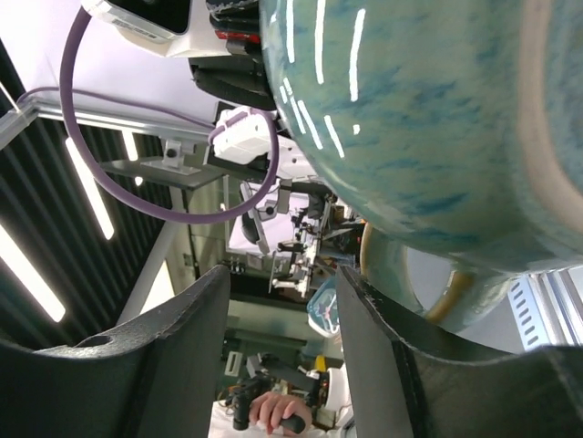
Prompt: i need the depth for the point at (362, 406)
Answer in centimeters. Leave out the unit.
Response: 9.6

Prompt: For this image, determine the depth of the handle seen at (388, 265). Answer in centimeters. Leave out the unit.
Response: 11.3

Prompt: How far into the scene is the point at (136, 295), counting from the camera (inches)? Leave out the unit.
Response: 152.4

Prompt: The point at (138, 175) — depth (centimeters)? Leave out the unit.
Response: 74.2

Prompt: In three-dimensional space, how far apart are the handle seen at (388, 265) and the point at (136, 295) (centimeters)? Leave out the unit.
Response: 420.9

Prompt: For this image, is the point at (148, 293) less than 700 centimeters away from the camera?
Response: Yes

